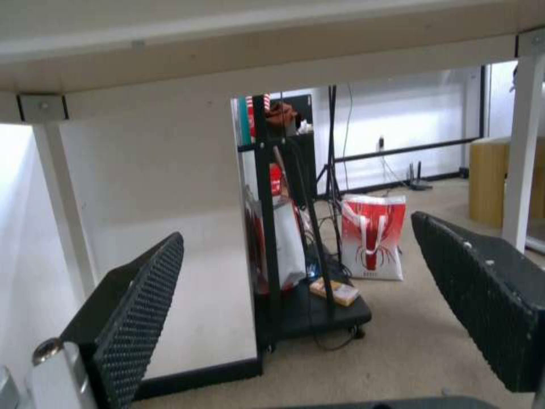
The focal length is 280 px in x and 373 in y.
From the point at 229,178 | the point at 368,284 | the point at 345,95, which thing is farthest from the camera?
the point at 345,95

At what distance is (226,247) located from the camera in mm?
874

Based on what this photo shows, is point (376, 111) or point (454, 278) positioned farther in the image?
point (376, 111)

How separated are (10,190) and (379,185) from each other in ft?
10.08

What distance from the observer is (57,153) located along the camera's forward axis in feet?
2.24

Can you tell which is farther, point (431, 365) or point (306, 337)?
point (306, 337)

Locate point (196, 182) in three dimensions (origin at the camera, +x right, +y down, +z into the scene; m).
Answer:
(-0.232, -0.067, 0.830)

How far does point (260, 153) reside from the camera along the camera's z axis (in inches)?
37.71

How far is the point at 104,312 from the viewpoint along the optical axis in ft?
0.26

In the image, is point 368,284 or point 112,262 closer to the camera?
point 112,262

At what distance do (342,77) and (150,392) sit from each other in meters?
0.95

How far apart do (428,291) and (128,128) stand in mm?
1308

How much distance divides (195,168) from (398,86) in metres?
2.82

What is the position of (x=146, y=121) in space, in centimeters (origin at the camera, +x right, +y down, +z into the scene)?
(-36.5, -19.5, 78.8)

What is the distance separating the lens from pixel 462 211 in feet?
7.06

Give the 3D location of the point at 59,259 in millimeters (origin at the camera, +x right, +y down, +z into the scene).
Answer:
(-656, 108, 834)

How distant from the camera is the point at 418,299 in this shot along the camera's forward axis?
122.8 cm

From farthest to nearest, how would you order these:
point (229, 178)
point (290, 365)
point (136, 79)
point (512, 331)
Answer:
point (290, 365), point (229, 178), point (136, 79), point (512, 331)

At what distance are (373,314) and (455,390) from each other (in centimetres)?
39.7

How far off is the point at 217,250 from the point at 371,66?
58.9cm

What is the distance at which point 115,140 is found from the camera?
0.79 meters

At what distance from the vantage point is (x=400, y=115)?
3030 millimetres

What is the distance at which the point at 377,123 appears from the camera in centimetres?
302.9
